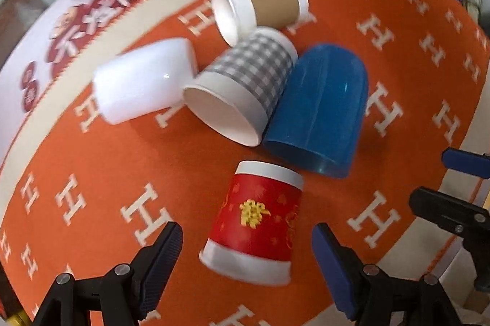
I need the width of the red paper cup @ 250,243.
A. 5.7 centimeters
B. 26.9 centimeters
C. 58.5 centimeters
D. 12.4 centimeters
A
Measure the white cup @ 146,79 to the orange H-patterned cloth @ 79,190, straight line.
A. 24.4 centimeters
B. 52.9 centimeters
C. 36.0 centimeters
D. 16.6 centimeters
D
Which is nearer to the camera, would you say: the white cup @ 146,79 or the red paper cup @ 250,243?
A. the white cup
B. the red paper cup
B
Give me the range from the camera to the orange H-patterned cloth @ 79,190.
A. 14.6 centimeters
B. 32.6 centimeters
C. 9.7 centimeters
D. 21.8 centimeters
D
